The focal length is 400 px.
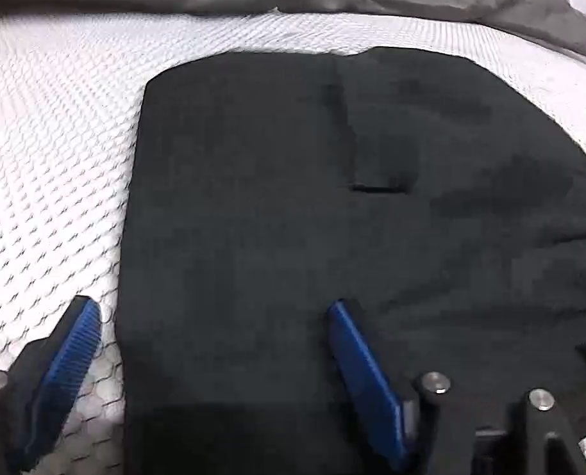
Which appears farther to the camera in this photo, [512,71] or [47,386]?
[512,71]

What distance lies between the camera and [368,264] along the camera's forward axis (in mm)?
156

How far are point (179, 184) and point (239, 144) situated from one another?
0.03 metres

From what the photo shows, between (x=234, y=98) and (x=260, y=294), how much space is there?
101 millimetres

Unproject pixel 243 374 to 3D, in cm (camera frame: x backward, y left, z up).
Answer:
(-11.9, 1.4, -4.3)

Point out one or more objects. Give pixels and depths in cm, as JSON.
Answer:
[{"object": "pants", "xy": [289, 278], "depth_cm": 14.4}]

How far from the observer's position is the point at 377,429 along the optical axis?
0.08m

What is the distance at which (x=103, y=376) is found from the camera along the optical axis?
115 millimetres

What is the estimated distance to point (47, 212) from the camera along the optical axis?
16.2 cm

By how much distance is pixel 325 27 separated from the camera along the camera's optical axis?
0.41 m

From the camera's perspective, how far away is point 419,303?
0.15m

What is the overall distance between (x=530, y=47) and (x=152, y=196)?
2.248 ft

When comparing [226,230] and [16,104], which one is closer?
[226,230]

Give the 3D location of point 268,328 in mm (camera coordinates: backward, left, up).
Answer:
(-129, 8, -30)

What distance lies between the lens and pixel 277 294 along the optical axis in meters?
0.14

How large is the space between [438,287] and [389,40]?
0.35 metres

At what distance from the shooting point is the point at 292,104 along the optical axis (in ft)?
0.61
